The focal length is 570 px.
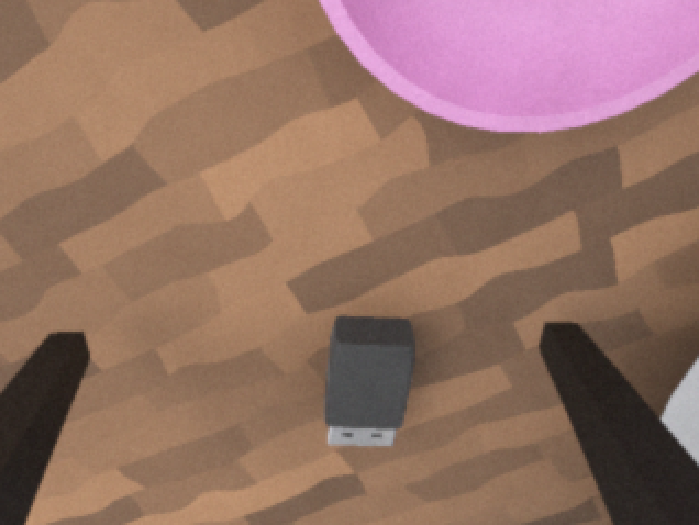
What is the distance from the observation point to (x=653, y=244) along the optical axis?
0.480ft

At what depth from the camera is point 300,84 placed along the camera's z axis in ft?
0.384

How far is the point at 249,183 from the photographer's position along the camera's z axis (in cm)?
13.0

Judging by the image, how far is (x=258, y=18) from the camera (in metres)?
0.109

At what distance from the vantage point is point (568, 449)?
190 millimetres

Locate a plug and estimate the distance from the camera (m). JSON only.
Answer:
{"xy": [368, 378], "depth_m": 0.152}

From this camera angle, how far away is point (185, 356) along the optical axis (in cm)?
16.0

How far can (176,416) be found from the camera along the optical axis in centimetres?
17.3

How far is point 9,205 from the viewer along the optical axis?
0.425 ft
